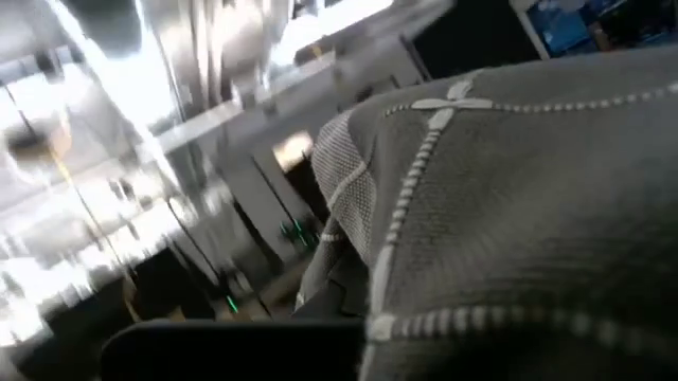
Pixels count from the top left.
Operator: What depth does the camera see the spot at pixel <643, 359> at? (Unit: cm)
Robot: 3.5 cm
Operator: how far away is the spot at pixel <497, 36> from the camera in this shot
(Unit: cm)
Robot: 166.9 cm
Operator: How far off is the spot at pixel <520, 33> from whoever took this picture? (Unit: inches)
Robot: 63.3 in
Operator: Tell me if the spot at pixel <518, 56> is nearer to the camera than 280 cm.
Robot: Yes
